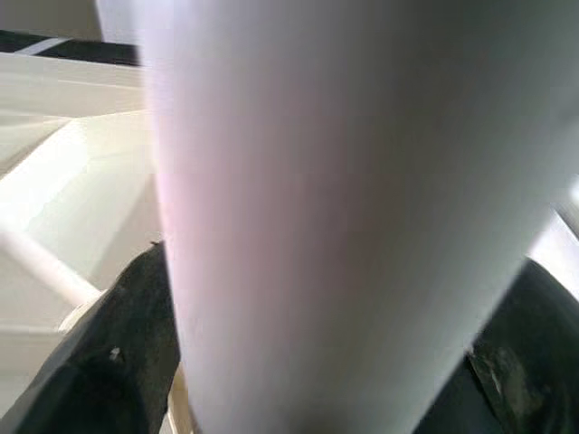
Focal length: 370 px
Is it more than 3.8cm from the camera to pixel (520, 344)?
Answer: yes
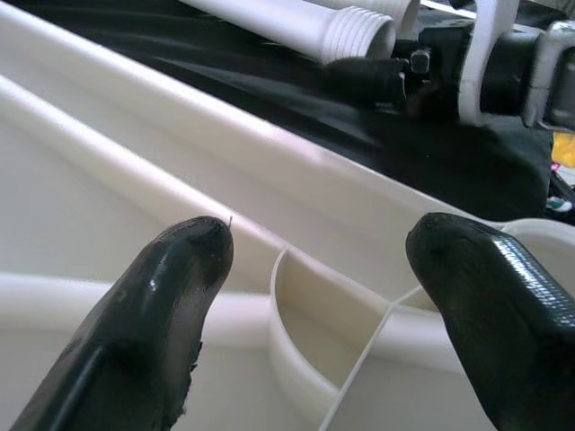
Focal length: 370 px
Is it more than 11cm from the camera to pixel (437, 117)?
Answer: yes
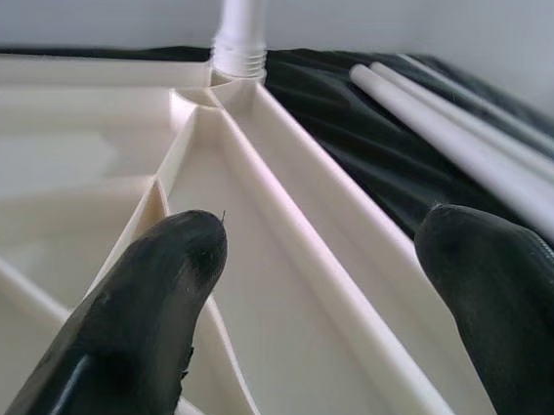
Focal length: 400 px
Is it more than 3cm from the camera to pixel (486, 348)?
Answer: yes
